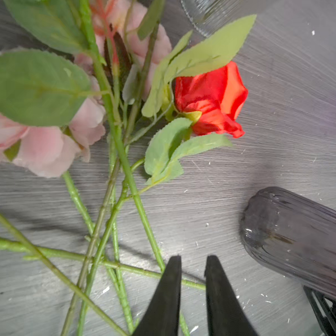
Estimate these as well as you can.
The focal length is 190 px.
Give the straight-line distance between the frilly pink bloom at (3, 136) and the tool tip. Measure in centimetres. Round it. 11
